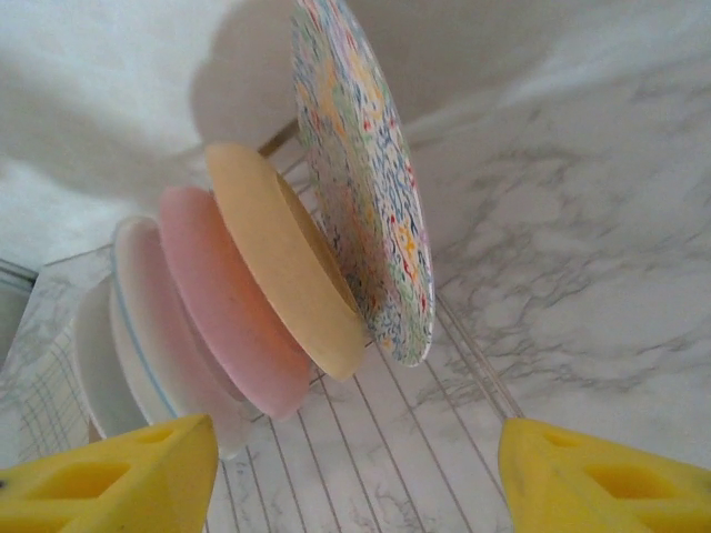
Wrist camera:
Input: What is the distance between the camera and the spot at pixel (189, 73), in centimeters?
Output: About 38.8 cm.
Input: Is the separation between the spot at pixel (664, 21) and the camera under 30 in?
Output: Yes.
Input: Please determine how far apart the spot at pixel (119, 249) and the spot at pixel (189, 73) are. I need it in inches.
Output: I'd say 7.7 in.
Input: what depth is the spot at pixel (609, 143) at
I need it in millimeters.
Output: That's 363 mm.
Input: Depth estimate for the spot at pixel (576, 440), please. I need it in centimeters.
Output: Approximately 7.9 cm.
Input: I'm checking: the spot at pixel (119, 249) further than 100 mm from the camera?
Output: Yes.
